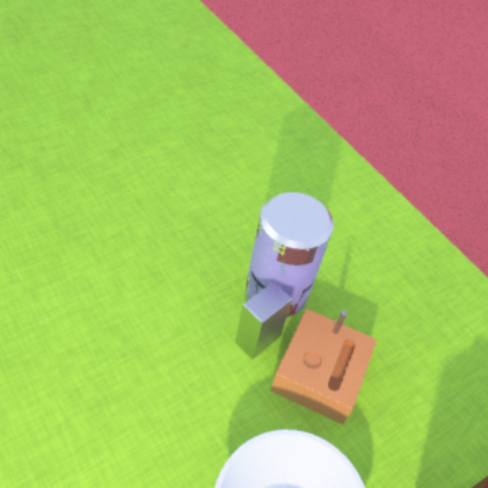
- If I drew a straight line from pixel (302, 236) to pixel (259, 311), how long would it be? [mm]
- 76 mm
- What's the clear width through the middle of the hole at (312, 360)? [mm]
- 18 mm
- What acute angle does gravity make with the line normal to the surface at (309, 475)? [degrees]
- 52°
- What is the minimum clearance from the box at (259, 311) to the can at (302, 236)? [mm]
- 5 mm
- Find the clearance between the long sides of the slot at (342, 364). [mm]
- 11 mm
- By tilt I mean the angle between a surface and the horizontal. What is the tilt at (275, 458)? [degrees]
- 54°
